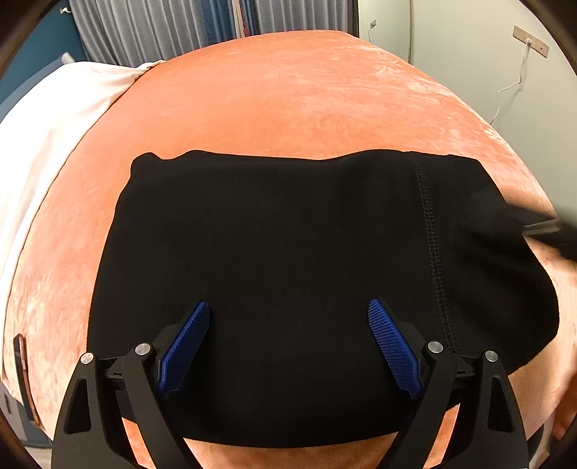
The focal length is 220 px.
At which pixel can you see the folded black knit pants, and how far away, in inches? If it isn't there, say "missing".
(289, 274), 5.1 inches
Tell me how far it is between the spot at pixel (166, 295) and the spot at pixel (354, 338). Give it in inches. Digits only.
4.7
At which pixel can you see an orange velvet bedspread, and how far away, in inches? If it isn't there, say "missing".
(289, 93), 10.9 inches
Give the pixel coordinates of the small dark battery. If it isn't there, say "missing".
missing
